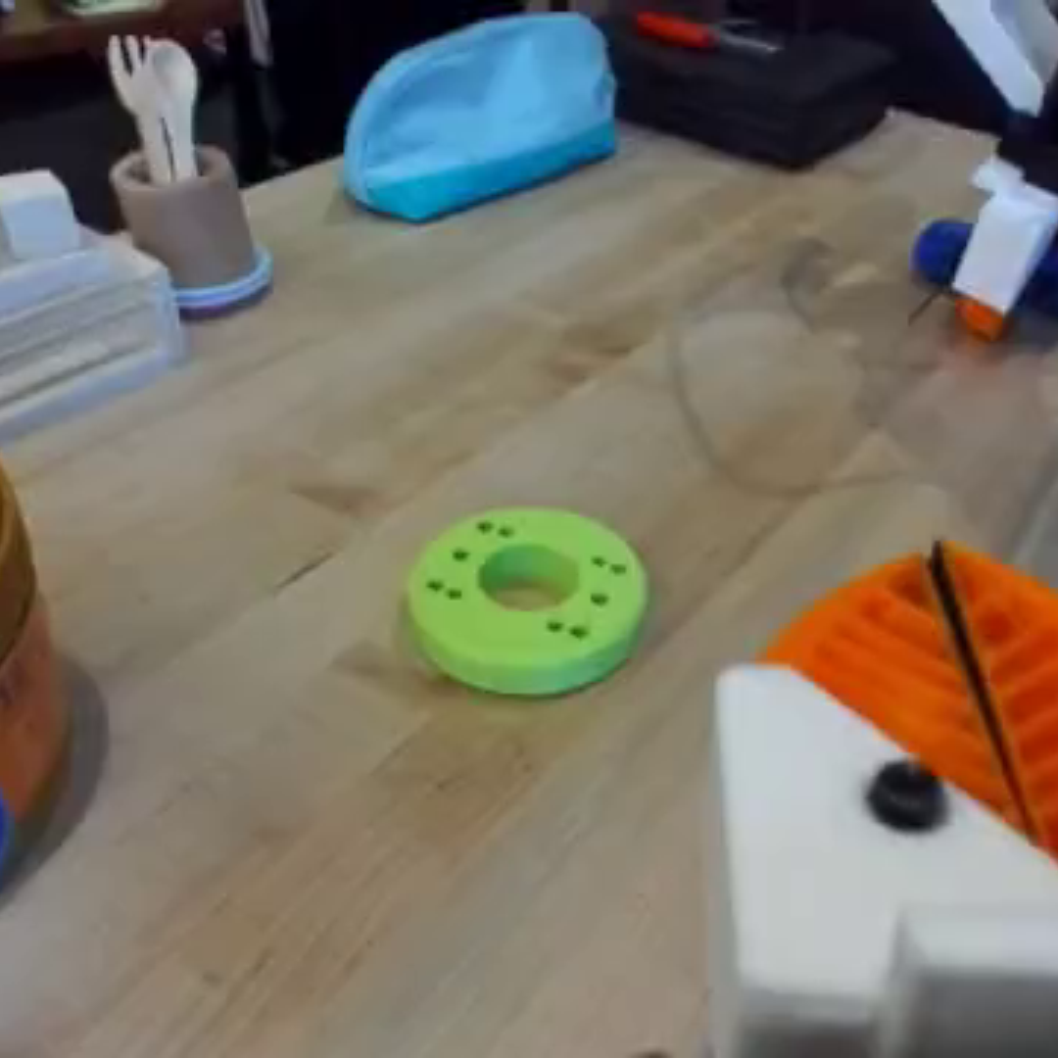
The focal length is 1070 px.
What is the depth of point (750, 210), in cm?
74.2
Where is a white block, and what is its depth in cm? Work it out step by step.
Position in the image: (30, 195)
Edge pixels: (20, 174), (47, 258)
Span in the image = sqrt((47 - 20)**2 + (258 - 174)**2) = 88 px
Real span ~ 3.8 cm
Depth = focal length * real span / span in the image = 1070 * 3.8 / 88 = 46.2 cm
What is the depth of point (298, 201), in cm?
69.3
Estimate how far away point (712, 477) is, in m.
0.49
